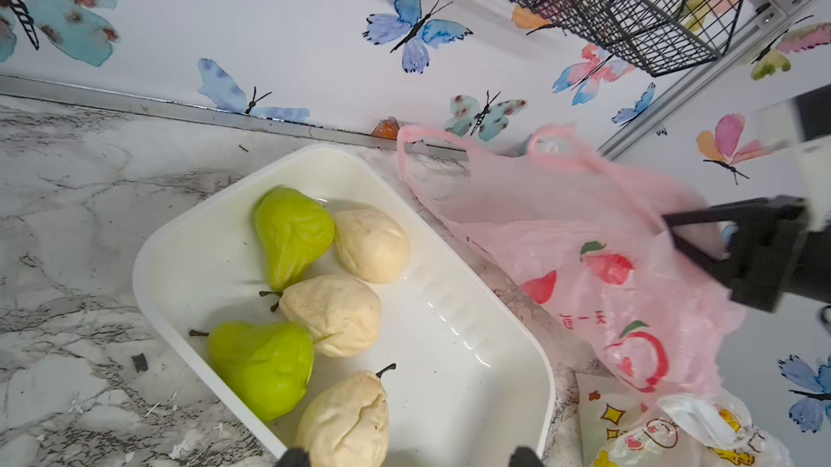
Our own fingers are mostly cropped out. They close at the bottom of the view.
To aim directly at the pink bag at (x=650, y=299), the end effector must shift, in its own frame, down.
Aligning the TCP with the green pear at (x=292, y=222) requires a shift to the left.
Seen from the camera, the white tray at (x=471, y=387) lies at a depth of 425 mm.
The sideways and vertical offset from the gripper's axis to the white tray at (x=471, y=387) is 77 mm right and 235 mm down.
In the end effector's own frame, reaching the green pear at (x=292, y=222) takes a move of 99 mm left, 45 mm down and 249 mm forward.
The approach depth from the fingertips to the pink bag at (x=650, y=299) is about 223 mm.
